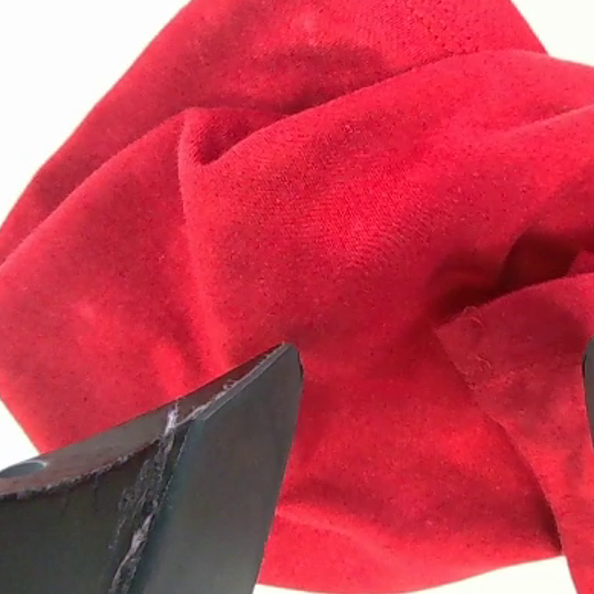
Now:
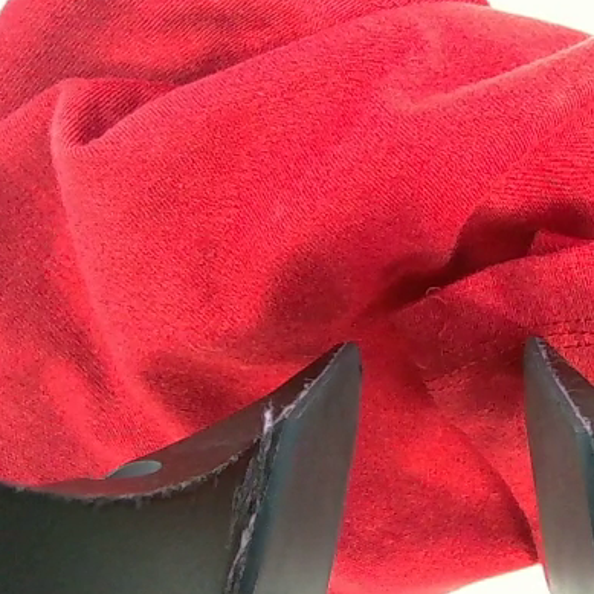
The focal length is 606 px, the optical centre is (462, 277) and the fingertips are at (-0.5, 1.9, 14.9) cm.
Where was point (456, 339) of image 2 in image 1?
[500, 345]
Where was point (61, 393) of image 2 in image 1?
[164, 368]
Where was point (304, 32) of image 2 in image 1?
[386, 74]
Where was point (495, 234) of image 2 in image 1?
[541, 253]
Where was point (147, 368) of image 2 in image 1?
[238, 353]
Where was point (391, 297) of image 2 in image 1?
[444, 304]
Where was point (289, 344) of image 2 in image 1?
[354, 339]
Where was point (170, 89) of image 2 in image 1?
[275, 119]
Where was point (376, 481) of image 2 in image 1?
[421, 468]
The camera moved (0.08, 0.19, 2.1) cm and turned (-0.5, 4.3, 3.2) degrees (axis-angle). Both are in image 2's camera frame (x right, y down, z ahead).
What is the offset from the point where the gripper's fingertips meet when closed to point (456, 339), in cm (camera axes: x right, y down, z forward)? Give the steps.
Same point in image 1: (500, 345)
Lens distortion: small
Without the rotation = (500, 345) rotated by (0.5, -4.3, -3.2) degrees = (458, 339)
Disparity in x = 458 - 456 = 2 px, too small to triangulate
Estimated depth ≈ 14.6 cm
Right of the camera = (x - centre x) × depth / focal length = (456 - 462) × 14.6 / 606 = -0.1 cm
Down from the camera = (y - centre y) × depth / focal length = (339 - 277) × 14.6 / 606 = 1.5 cm
From the fingertips = (right, down, depth) - fingertips = (-0.1, 1.5, 14.6) - (-0.5, 1.9, 14.9) = (0.4, -0.4, -0.3) cm
Would the fingertips close on that exact spot? yes
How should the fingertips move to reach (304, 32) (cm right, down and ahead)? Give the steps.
Same point in image 1: (386, 74)
Lens distortion: small
Without the rotation = (386, 74) rotated by (0.5, -4.3, -3.2) degrees = (327, 71)
Disparity in y = 71 - 32 = 39 px
Pixels from centre = 71 - 277 = -206 px
Depth = (focal length × move down - pixels from centre × move ahead) / disparity = (606 × 0.19 - (-206) × 2.1) / 39 = (115.14 - (-432.6)) / 39 = 547.74 / 39 = 14.0 cm
Right of the camera = (x - centre x) × depth / focal length = (304 - 462) × 14.0 / 606 = -3.7 cm
Down from the camera = (y - centre y) × depth / focal length = (32 - 277) × 14.0 / 606 = -5.7 cm
From the fingertips = (right, down, depth) - fingertips = (-3.7, -5.7, 14.0) - (-0.5, 1.9, 14.9) = (-3.2, -7.6, -0.9) cm
Would the fingertips close on that exact spot? no
